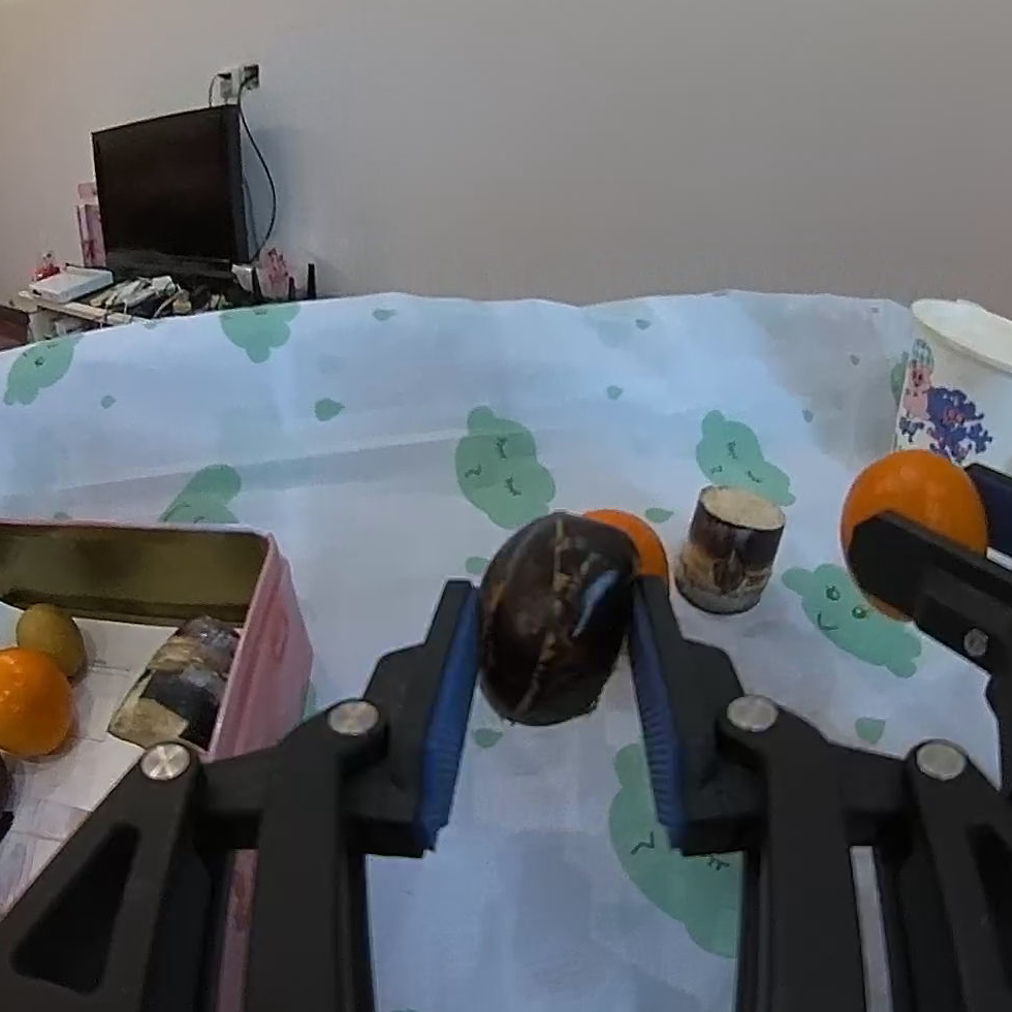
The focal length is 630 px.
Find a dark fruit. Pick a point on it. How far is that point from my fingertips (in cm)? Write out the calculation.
Where the fingertips would meet: pixel (554, 601), depth ≈ 13.1 cm
Dark fruit: pixel (558, 590), depth ≈ 10.8 cm
Forward = object depth - fingertip depth = 10.8 - 13.1 = -2.3 cm
Right of the fingertips ≈ 0.1 cm
Down from the fingertips ≈ -0.8 cm
Distance = √(forward² + right² + down²) = √((-2.3)² + 0.1² + (-0.8)²) = 2.4 cm
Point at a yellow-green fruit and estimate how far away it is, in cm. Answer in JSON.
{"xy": [46, 627], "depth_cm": 15.5}
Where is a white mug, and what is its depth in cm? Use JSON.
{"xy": [982, 394], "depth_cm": 24.1}
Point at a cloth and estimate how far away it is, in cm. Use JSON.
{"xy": [391, 432], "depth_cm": 29.3}
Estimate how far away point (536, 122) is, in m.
1.20
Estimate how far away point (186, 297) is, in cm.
144.7
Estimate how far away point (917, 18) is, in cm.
83.7
